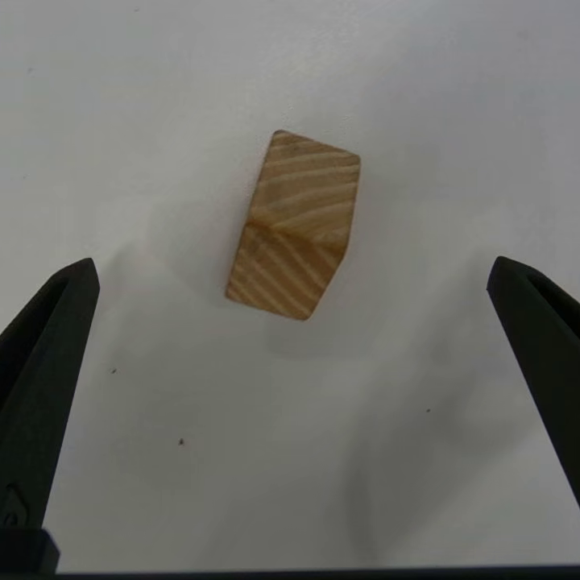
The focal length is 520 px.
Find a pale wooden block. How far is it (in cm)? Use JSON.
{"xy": [292, 246], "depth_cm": 12.4}
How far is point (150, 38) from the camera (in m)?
0.136
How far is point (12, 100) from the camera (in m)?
0.138
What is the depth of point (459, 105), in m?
0.139
